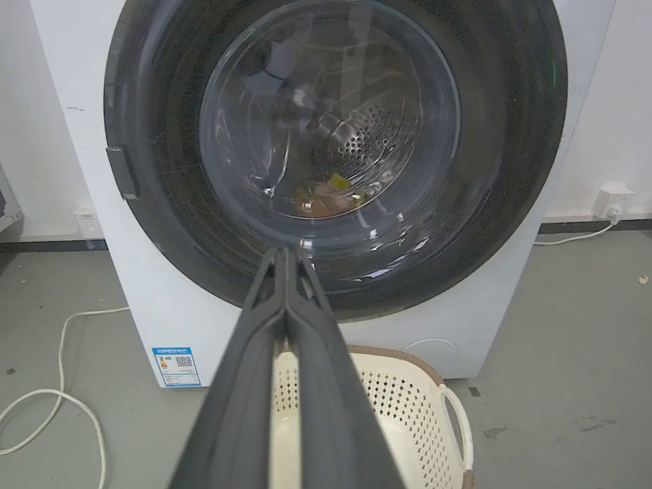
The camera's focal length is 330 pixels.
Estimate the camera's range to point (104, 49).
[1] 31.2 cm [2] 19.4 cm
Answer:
[1]
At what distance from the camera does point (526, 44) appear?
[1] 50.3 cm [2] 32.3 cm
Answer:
[2]
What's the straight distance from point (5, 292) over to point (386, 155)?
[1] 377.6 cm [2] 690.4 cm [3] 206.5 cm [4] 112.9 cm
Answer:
[4]
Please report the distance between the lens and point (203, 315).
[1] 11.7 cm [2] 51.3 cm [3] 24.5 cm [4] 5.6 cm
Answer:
[2]
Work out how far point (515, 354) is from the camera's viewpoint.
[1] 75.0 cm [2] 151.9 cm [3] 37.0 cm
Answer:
[1]
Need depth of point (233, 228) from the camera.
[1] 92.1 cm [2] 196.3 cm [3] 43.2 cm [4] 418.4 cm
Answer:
[3]
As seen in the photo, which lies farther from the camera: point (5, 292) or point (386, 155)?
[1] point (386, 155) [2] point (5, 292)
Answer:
[2]
